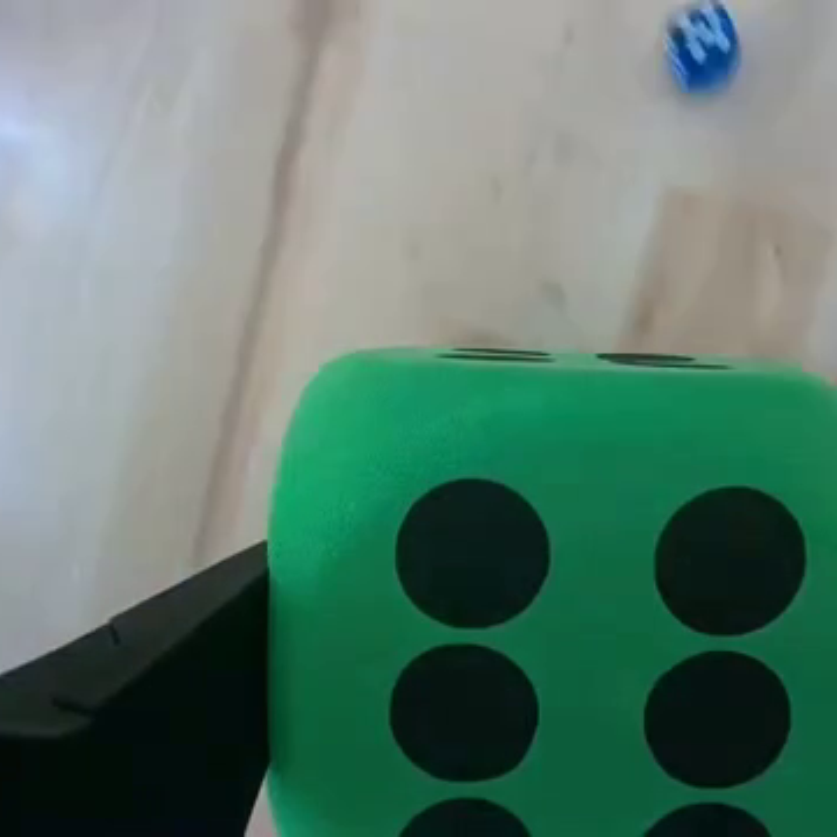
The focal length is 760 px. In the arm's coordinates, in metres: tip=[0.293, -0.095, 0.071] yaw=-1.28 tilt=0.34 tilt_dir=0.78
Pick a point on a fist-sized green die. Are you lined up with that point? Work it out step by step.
Fist-sized green die: pixel (587, 605)
Going straight down, the gripper lands at: (580, 557)
Error right in the image ≈ 0.002 m
Error up in the image ≈ 0.001 m
Image right, in the arm's axes = (cos(yaw), sin(yaw)) = (cos(-1.28), sin(-1.28)) = (0.287, -0.958)
Image up, in the arm's axes = (-sin(yaw), cos(yaw)) = (0.958, 0.287)
Move = error right × image right + error up × image up = 0.002 × (0.287, -0.958) + 0.001 × (0.958, 0.287) = (0.002, -0.002) m
Target = tip + move = (0.293, -0.095) + (0.002, -0.002) = (0.295, -0.097) m
Distance to move = √(0.002² + (-0.002)²) = 0.003 m
Lined up (within 0.02 m)? 0.003 < 0.02, so yes
